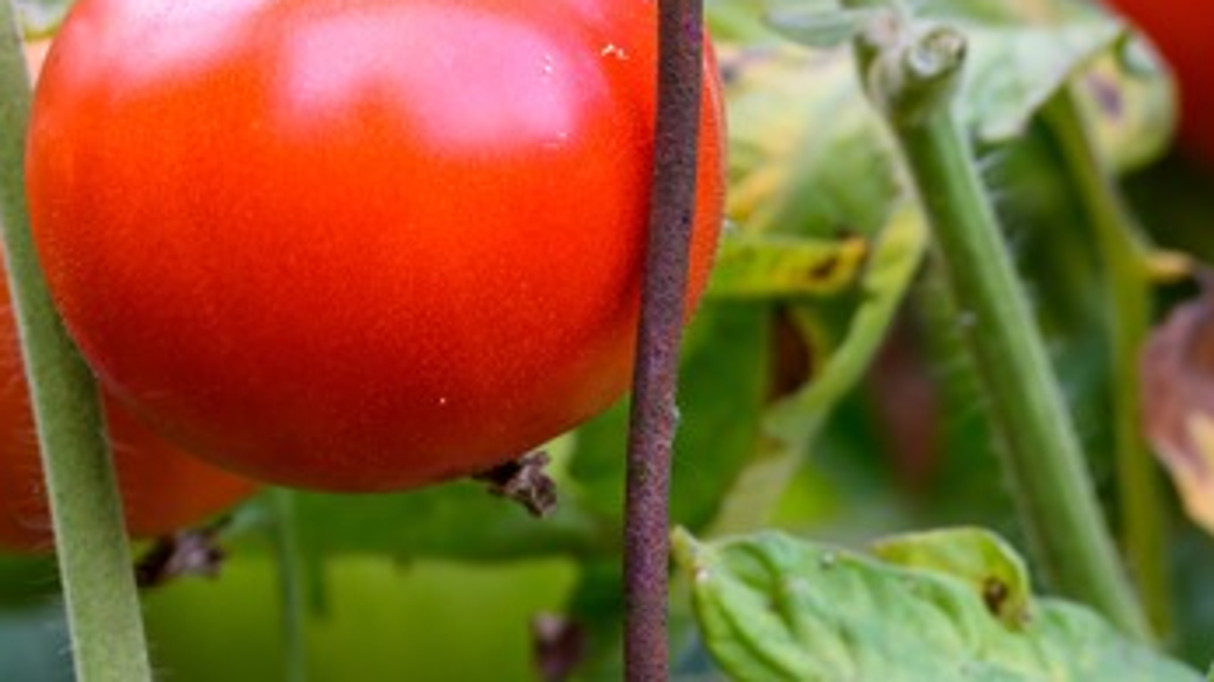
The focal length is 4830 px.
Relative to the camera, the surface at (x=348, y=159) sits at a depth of 19.4 inches.
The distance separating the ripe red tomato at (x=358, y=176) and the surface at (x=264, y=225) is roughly 0.4 inches.
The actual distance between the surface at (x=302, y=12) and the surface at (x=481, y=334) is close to 1.5 inches.
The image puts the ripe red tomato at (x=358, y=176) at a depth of 19.4 inches.
